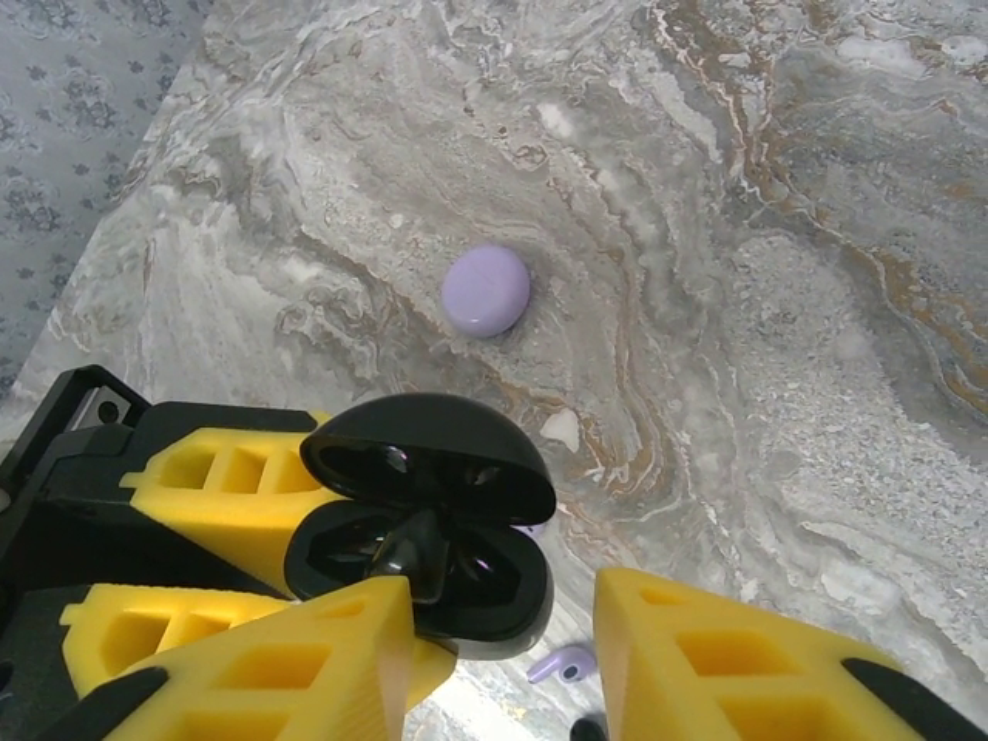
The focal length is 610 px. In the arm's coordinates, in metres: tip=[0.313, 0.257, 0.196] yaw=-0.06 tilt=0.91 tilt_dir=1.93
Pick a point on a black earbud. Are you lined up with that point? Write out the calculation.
Black earbud: pixel (406, 548)
Where the gripper would land if lowered vertically: (524, 599)
Offset right in the picture ≈ -0.017 m
Offset up in the picture ≈ 0.009 m
Picture right, in the arm's axes = (cos(yaw), sin(yaw)) = (cos(-0.06), sin(-0.06)) = (0.998, -0.060)
Picture up, in the arm's axes = (-sin(yaw), cos(yaw)) = (0.060, 0.998)
Move = offset right × picture right + offset up × picture up = -0.017 × (0.998, -0.060) + 0.009 × (0.060, 0.998) = (-0.016, 0.010) m
New position = tip + move = (0.313, 0.257) + (-0.016, 0.010) = (0.297, 0.267) m
Distance to move = √((-0.016)² + 0.010²) = 0.019 m
Lined up (within 0.02 m)? 0.019 < 0.02, so yes
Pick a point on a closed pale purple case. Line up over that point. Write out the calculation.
Closed pale purple case: pixel (488, 287)
Where the gripper would land if lowered vertically: (524, 599)
Offset right in the picture ≈ -0.084 m
Offset up in the picture ≈ 0.150 m
Picture right, in the arm's axes = (cos(yaw), sin(yaw)) = (cos(-0.06), sin(-0.06)) = (0.998, -0.060)
Picture up, in the arm's axes = (-sin(yaw), cos(yaw)) = (0.060, 0.998)
Move = offset right × picture right + offset up × picture up = -0.084 × (0.998, -0.060) + 0.150 × (0.060, 0.998) = (-0.075, 0.155) m
New position = tip + move = (0.313, 0.257) + (-0.075, 0.155) = (0.238, 0.412) m
Distance to move = √((-0.075)² + 0.155²) = 0.172 m
Already lined up (within 0.02 m)? 0.172 ≥ 0.02, so no
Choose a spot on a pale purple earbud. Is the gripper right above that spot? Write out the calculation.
Pale purple earbud: pixel (559, 663)
Where the gripper would land if lowered vertically: (524, 599)
Offset right in the picture ≈ -0.065 m, after correcting for the viewing angle (in raw pixels, the point is right of the landing spot)
Offset up in the picture ≈ -0.026 m
Picture right, in the arm's axes = (cos(yaw), sin(yaw)) = (cos(-0.06), sin(-0.06)) = (0.998, -0.060)
Picture up, in the arm's axes = (-sin(yaw), cos(yaw)) = (0.060, 0.998)
Move = offset right × picture right + offset up × picture up = -0.065 × (0.998, -0.060) + (-0.026) × (0.060, 0.998) = (-0.066, -0.022) m
New position = tip + move = (0.313, 0.257) + (-0.066, -0.022) = (0.247, 0.235) m
Distance to move = √((-0.066)² + (-0.022)²) = 0.070 m
Lined up (within 0.02 m)? 0.070 ≥ 0.02, so no
